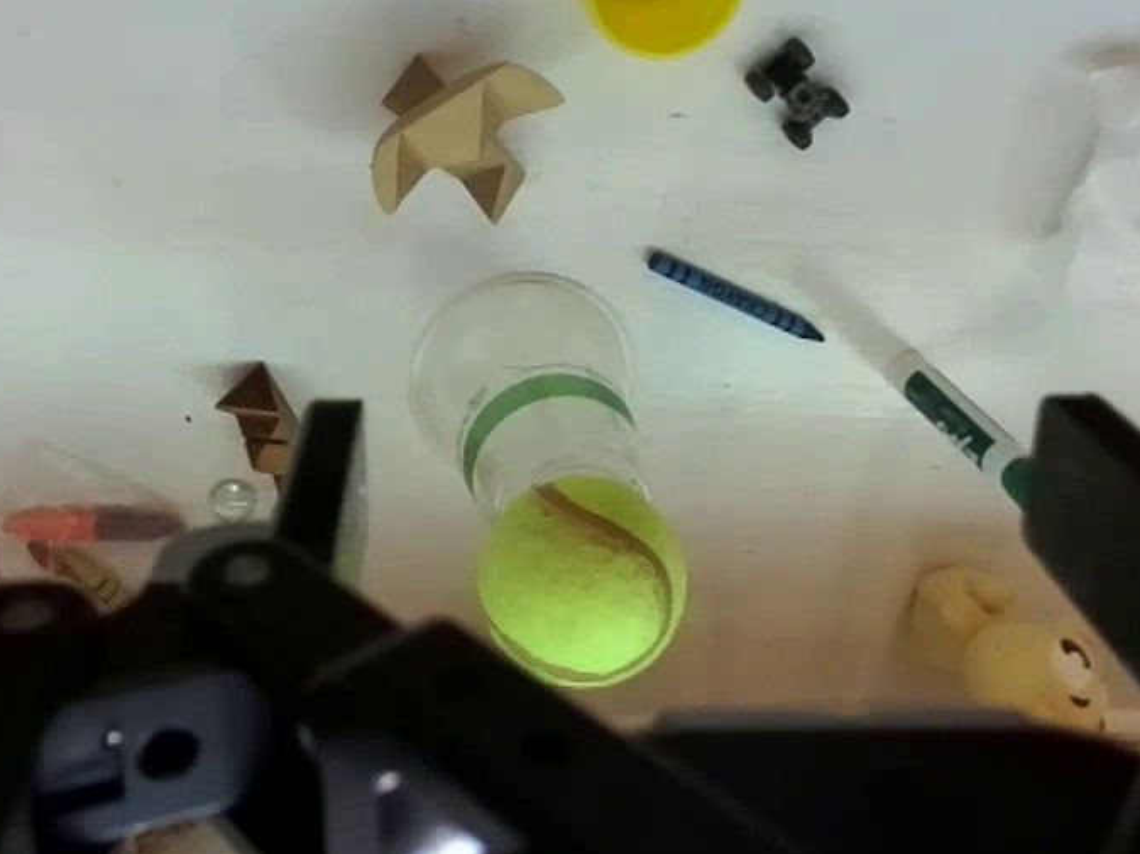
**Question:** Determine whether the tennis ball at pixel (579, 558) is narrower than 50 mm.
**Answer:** no

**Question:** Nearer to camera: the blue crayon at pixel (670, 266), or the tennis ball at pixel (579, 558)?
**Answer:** the tennis ball

